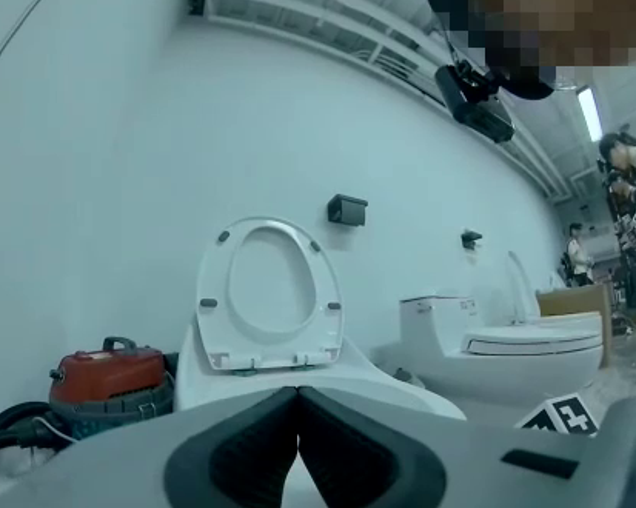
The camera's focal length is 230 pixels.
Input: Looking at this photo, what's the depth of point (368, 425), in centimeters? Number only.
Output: 6.8
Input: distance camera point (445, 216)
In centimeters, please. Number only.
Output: 161.7
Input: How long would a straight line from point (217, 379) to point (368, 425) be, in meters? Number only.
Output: 0.454
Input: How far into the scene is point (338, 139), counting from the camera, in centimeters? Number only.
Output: 134.3
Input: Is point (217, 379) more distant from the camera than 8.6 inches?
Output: Yes.
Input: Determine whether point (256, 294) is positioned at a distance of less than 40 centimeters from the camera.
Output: No.
